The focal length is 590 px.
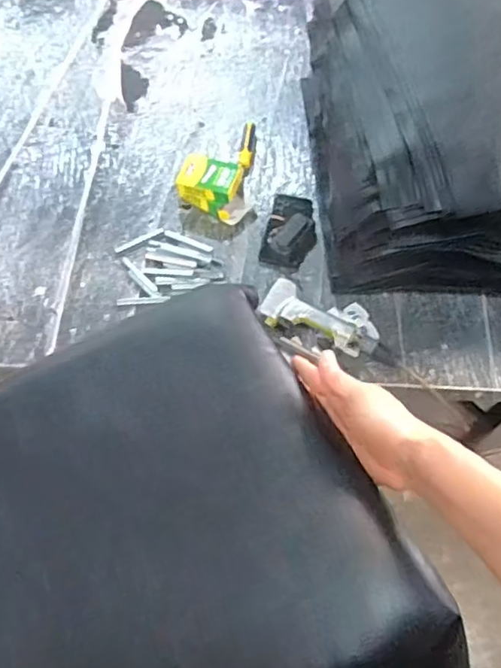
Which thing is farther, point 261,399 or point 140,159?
point 140,159

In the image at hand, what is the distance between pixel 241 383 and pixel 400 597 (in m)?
0.235

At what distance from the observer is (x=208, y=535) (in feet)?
1.681

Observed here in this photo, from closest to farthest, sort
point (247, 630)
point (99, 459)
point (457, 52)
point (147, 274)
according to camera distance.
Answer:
1. point (247, 630)
2. point (99, 459)
3. point (457, 52)
4. point (147, 274)

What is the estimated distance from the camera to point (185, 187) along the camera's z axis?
1162 millimetres

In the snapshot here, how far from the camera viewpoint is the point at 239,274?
1.116 metres

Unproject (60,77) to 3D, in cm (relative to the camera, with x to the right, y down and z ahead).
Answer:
(-44.7, -60.5, 137.3)

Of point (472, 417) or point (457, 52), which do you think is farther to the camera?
point (472, 417)

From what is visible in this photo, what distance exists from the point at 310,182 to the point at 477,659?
1081 millimetres

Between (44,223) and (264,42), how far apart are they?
2.299 ft

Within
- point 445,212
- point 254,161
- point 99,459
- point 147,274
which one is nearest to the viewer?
point 99,459

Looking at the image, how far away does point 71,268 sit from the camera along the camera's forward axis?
1.138 metres

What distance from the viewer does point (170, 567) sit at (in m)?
0.494

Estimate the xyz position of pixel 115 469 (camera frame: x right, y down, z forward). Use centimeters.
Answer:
(-12.0, 12.0, 52.8)

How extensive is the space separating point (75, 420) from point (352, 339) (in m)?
0.583

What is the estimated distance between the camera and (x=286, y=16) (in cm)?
146.0

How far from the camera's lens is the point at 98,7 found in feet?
4.805

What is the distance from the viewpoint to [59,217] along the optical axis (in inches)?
46.80

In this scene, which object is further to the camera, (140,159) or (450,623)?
(140,159)

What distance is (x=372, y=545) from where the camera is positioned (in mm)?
522

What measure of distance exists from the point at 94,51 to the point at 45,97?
0.176 m

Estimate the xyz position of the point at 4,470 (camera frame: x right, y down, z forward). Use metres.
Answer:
(-0.221, 0.122, 0.533)

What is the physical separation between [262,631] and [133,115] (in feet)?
3.739
